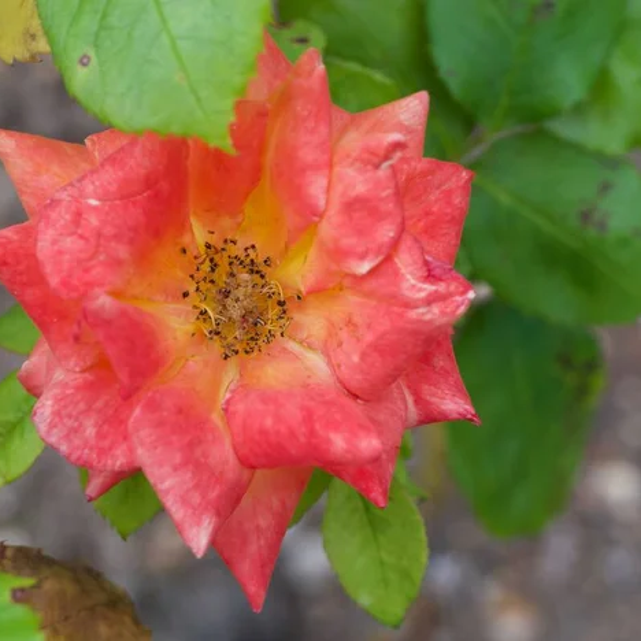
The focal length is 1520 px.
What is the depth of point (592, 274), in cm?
28.2
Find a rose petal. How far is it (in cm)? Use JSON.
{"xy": [293, 162], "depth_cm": 21.2}
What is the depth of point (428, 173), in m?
0.216
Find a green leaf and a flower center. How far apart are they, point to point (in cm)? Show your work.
Green leaf: at (522, 417), depth ≈ 32.1 cm
Flower center: at (237, 299), depth ≈ 23.9 cm
Gap in the image plane ≈ 6.4 cm
Depth gap = 32.1 − 23.9 = 8.2 cm
Straight-line distance = √(gap in the image plane² + depth gap²) = √(6.4² + 8.2²) = 10.4 cm
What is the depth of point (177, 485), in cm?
20.6
